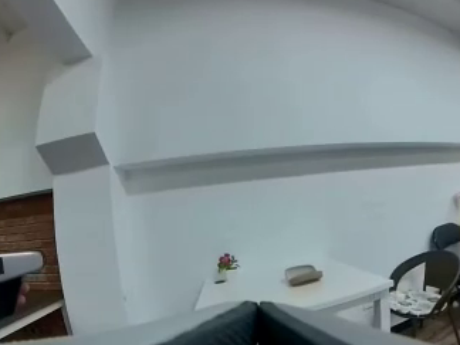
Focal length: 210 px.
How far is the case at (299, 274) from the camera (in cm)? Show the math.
Actual span: about 17.2 cm
Edges: (284, 277), (321, 272)
Apparent span = sqrt((321 - 284)^2 + (277 - 272)^2) = 37 px
Depth = focal length * actual span / apparent span = 210 * 17.2 / 37 = 97.6 cm
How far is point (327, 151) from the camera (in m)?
1.442
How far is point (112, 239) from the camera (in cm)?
100.2
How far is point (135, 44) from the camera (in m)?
1.175
